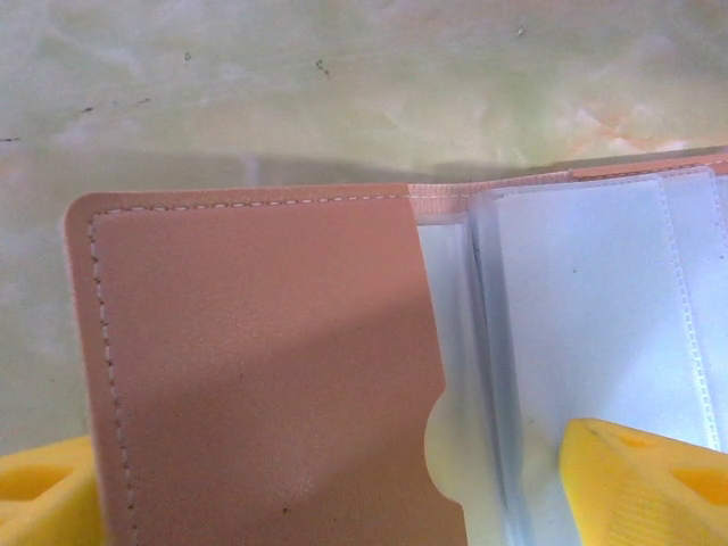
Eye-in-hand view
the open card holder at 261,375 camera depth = 3 in
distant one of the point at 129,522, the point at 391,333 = the point at 391,333
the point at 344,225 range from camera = 3 in
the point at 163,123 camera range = 4 in
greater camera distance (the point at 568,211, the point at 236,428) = the point at 568,211
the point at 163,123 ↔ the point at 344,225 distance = 2 in
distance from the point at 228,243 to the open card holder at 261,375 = 1 in
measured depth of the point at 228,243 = 3 in
